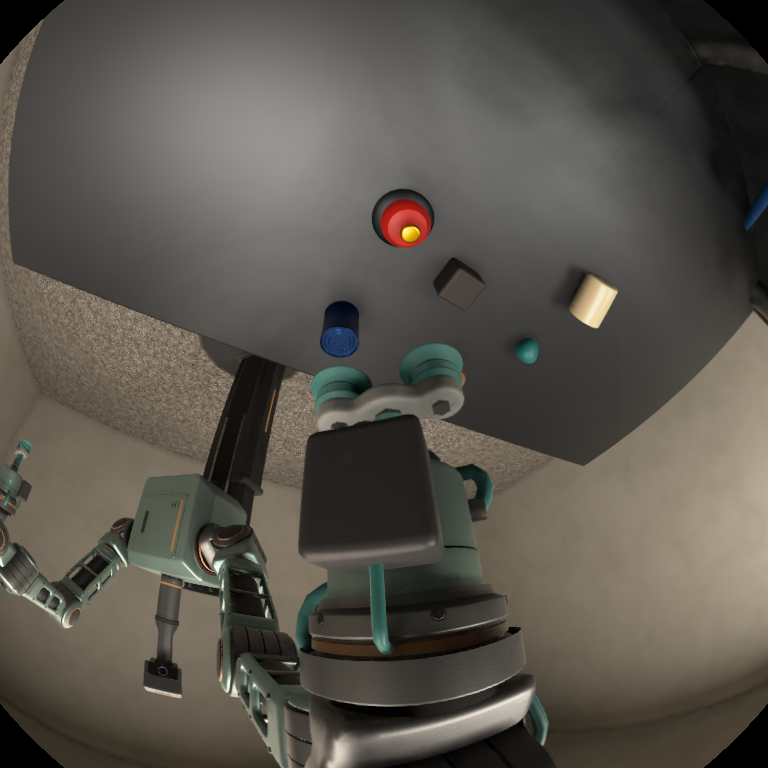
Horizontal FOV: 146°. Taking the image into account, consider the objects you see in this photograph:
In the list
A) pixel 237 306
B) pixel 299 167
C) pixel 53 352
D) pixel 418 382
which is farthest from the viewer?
pixel 53 352

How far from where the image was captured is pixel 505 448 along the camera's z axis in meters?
2.605

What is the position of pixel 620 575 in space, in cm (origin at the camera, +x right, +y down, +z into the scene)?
(207.3, 167.8, 167.4)

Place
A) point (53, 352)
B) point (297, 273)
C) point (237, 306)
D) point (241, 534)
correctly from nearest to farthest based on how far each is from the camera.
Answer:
point (297, 273)
point (237, 306)
point (241, 534)
point (53, 352)

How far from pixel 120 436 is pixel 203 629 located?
1.934 metres

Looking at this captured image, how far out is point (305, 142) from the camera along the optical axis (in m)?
0.304

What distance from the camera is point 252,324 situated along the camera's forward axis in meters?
0.513

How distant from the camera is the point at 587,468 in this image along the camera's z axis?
2440 mm

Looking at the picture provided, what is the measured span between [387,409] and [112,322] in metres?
2.136

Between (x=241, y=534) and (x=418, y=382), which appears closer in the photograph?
(x=418, y=382)

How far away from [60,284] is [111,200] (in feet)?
5.961

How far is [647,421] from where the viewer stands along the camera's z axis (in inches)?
78.75

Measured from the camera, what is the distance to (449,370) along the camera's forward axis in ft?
0.439

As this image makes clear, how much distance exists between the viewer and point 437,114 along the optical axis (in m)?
0.283

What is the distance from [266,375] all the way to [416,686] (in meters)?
1.234

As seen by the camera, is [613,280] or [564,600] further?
[564,600]

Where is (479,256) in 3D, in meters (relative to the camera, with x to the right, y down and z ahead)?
(0.156, -0.208, 0.446)

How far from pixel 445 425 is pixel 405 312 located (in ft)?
6.040

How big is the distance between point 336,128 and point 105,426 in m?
3.308

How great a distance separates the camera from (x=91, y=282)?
0.381 meters

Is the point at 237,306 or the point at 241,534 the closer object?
the point at 237,306

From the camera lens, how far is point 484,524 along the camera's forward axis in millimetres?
3347

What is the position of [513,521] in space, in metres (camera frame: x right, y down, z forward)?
(1.488, 1.580, 2.996)
